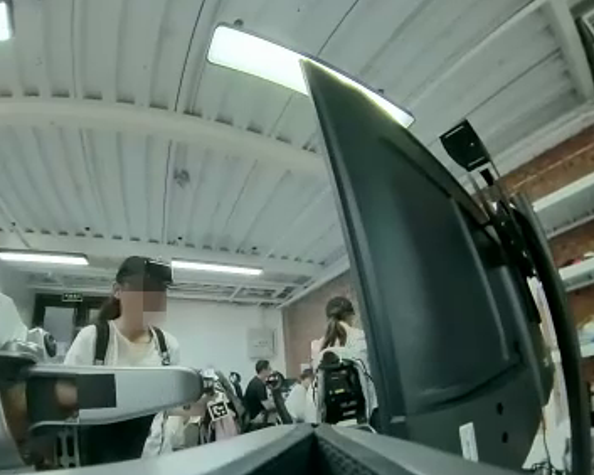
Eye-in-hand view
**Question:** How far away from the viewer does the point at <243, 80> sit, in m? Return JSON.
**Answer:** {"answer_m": 1.627}

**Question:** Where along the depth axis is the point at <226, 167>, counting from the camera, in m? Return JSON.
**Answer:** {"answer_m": 2.292}

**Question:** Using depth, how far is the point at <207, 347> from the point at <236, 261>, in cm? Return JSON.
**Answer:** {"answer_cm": 171.9}

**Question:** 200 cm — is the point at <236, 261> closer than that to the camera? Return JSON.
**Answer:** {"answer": false}

